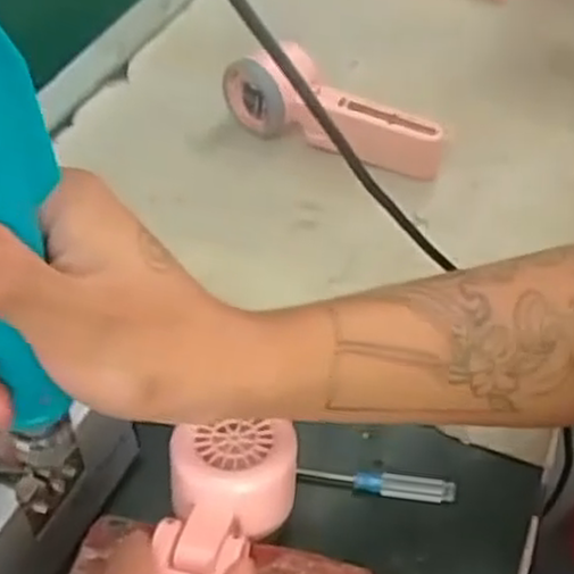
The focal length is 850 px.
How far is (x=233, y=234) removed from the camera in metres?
0.595

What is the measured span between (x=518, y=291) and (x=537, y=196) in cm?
29.1

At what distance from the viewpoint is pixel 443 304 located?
0.352 meters

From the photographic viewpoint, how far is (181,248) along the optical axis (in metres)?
0.589

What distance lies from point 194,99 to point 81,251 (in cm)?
45.0

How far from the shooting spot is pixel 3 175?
25.0cm

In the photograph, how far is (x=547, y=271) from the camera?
1.204 feet

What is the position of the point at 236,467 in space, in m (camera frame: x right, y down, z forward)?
(-0.022, 0.081, 0.385)

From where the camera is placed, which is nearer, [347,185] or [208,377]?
[208,377]

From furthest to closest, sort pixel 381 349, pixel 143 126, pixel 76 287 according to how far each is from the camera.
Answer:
1. pixel 143 126
2. pixel 381 349
3. pixel 76 287

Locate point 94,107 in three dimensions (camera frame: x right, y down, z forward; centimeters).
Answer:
(-14.7, -13.8, 66.3)

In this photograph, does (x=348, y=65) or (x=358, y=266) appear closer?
(x=358, y=266)

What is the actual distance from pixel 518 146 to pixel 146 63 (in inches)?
12.11

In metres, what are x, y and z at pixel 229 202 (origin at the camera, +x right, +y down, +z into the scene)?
(-0.041, -0.061, 0.614)

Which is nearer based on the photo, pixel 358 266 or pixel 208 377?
pixel 208 377

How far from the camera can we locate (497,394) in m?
0.360

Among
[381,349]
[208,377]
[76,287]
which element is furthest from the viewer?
[381,349]

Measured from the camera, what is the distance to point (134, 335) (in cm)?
28.3

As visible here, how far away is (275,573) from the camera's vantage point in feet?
1.248

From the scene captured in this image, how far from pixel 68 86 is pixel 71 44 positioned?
55.9 centimetres

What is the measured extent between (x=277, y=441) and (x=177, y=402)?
0.100 m

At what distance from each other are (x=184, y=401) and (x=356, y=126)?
349 mm

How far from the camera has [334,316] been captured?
33.9cm
